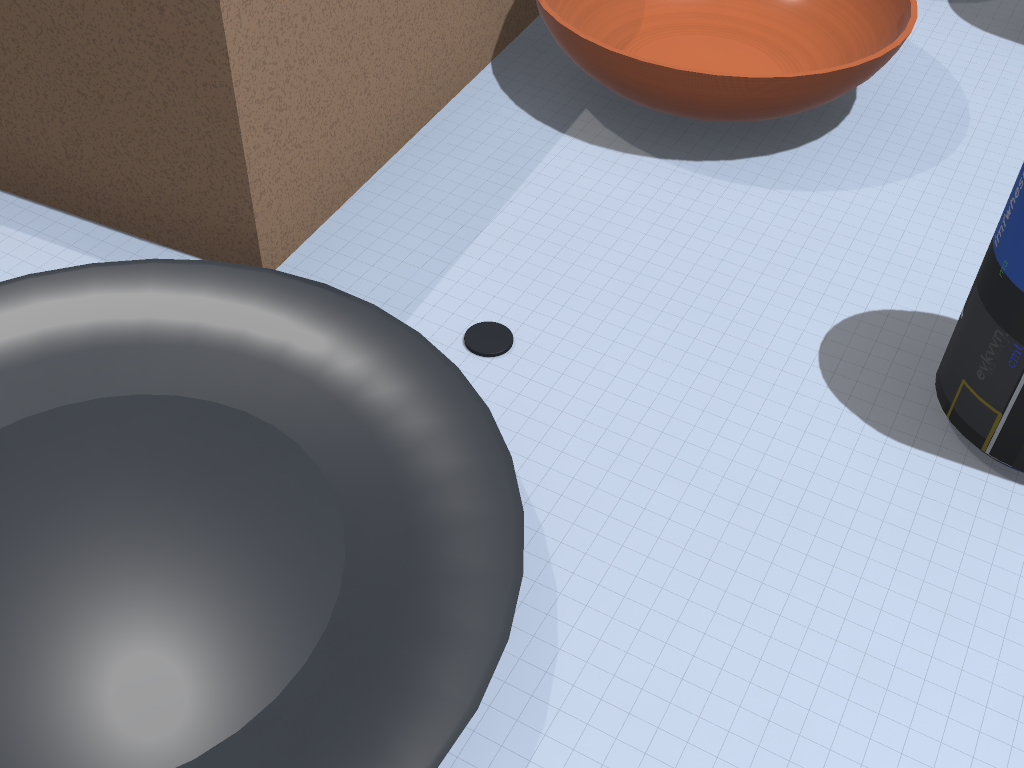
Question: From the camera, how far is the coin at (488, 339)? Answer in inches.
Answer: 16.2

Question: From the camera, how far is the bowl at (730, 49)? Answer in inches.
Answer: 22.9

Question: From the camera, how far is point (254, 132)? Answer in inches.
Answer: 15.6

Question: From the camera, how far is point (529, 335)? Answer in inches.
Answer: 16.4

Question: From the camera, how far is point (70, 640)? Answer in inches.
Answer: 12.2

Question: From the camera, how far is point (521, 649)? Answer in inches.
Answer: 12.5

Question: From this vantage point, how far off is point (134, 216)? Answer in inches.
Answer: 17.6

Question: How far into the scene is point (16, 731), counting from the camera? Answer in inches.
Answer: 11.4

